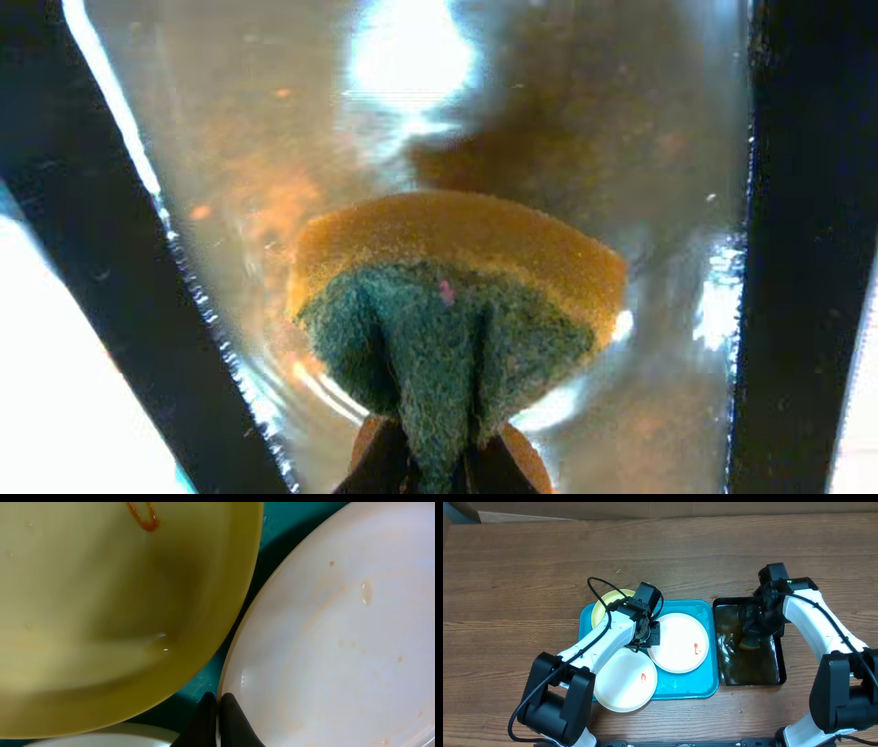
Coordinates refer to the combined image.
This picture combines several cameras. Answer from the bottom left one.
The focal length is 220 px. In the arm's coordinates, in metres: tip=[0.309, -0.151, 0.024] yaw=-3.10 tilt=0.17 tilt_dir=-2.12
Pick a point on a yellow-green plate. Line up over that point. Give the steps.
Yellow-green plate: pixel (102, 604)
Where the gripper would land: (211, 671)
Error right in the image: about -0.049 m
Error up in the image: about 0.040 m
Image right, in the arm's axes = (cos(yaw), sin(yaw)) = (cos(-3.10), sin(-3.10)) = (-0.999, -0.042)
Image up, in the arm's axes = (-sin(yaw), cos(yaw)) = (0.042, -0.999)
Move = error right * image right + error up * image up = -0.049 * (-0.999, -0.042) + 0.040 * (0.042, -0.999) = (0.051, -0.038) m
Target = tip + move = (0.309, -0.151) + (0.051, -0.038) = (0.360, -0.189) m
Length of the move = sqrt(0.051^2 + (-0.038)^2) = 0.064 m
Lined up before the move (within 0.02 m)? 0.064 >= 0.02, so no
